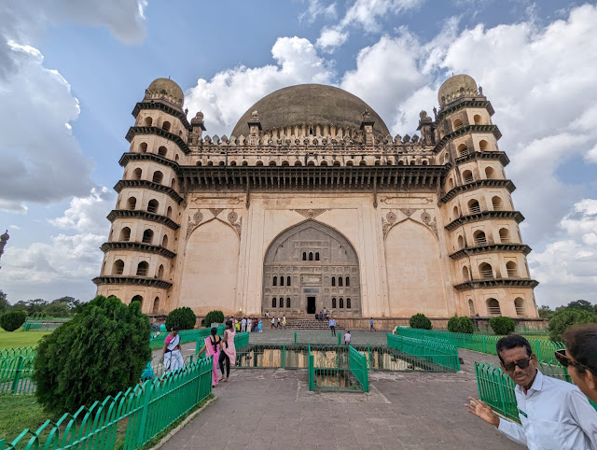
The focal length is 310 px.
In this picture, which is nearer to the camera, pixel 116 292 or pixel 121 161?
pixel 116 292

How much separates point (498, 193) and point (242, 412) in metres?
20.9

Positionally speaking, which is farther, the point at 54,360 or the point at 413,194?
the point at 413,194

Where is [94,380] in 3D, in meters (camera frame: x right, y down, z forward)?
(-2.62, 2.00, 4.02)

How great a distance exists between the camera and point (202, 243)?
22031 mm

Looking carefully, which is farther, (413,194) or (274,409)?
(413,194)

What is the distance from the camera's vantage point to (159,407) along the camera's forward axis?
12.4 ft

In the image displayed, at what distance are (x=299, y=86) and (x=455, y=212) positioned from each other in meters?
20.1

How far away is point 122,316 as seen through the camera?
460 centimetres

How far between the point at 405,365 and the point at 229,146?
19.9 metres

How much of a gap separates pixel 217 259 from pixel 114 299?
17.2m

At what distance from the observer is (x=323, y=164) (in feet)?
75.1

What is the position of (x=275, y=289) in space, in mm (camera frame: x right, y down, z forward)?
(-1563, 4435, 21344)

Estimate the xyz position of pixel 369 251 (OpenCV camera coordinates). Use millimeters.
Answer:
(4942, 1841, 21609)

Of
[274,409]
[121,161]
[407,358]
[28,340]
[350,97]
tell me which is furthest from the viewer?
[350,97]

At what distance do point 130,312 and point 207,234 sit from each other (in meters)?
17.9

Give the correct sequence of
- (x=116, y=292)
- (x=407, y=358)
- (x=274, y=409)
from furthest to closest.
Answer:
(x=116, y=292), (x=407, y=358), (x=274, y=409)

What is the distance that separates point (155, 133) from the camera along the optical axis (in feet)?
70.7

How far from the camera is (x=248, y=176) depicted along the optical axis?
22406 millimetres

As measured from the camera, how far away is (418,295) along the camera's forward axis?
20.5 meters

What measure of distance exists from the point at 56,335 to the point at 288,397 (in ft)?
12.4

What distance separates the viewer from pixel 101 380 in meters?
4.06

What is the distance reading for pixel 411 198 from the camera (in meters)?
22.8
